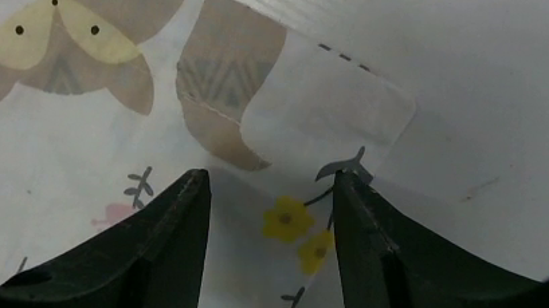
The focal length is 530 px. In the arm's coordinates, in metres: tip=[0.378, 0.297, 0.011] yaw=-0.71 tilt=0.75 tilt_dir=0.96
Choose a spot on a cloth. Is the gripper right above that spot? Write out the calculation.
Cloth: pixel (39, 75)
Going straight down, the gripper lands at: (271, 177)
Error right in the image ~ -0.068 m
Error up in the image ~ 0.030 m
Image right, in the arm's axes = (cos(yaw), sin(yaw)) = (cos(-0.71), sin(-0.71)) = (0.758, -0.652)
Image up, in the arm's axes = (-sin(yaw), cos(yaw)) = (0.652, 0.758)
Move = error right * image right + error up * image up = -0.068 * (0.758, -0.652) + 0.030 * (0.652, 0.758) = (-0.032, 0.067) m
Goal = tip + move = (0.378, 0.297) + (-0.032, 0.067) = (0.346, 0.364) m
Length of the move = sqrt((-0.032)**2 + 0.067**2) = 0.074 m
Lined up (within 0.02 m)? 0.074 >= 0.02, so no
